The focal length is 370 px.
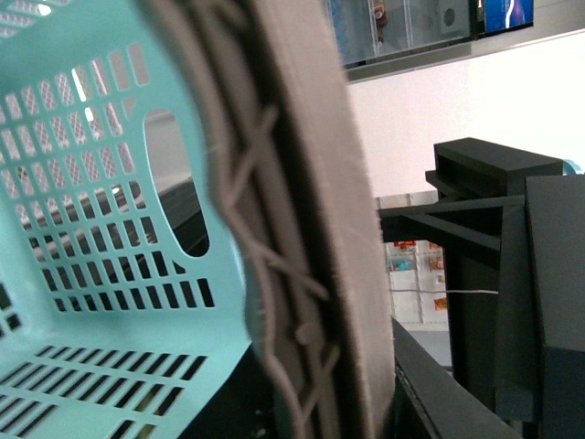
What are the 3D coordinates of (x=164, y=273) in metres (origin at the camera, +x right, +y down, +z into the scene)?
(-0.101, 0.040, 0.290)

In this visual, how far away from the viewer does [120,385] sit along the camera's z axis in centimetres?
25.2

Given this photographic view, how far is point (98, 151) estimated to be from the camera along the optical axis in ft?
0.86

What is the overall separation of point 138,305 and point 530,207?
477mm

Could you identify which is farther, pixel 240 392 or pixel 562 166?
pixel 562 166

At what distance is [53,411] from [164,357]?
0.245ft

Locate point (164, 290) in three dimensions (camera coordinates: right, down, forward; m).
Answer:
(-0.104, 0.055, 0.295)

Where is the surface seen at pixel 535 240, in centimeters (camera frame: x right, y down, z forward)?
(26.2, 1.8, 38.8)

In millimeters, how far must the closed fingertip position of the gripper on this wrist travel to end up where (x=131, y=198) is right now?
216

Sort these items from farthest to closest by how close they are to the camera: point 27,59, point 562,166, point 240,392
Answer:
point 562,166, point 27,59, point 240,392

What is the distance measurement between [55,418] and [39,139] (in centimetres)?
19.5

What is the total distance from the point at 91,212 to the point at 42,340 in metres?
0.12

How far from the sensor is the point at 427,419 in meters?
0.06

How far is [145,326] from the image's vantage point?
300 millimetres

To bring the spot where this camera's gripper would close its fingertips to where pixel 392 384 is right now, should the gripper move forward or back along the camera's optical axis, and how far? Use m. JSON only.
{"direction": "back", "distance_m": 0.032}

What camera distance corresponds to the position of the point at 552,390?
0.831 ft

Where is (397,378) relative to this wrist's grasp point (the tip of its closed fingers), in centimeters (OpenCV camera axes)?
(1.1, 0.8, -3.2)

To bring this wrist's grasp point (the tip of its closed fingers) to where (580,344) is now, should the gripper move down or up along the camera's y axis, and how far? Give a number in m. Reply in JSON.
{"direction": "down", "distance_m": 0.061}

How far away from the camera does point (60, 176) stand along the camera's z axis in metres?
0.28

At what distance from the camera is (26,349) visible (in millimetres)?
300

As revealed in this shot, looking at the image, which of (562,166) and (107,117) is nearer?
(107,117)

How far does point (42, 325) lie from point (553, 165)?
80.9 cm

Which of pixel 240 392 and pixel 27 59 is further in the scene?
pixel 27 59

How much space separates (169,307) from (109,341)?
0.06 m

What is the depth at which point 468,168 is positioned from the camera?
2.828 ft

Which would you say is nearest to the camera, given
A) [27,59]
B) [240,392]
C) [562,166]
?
[240,392]

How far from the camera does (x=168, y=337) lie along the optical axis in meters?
0.28
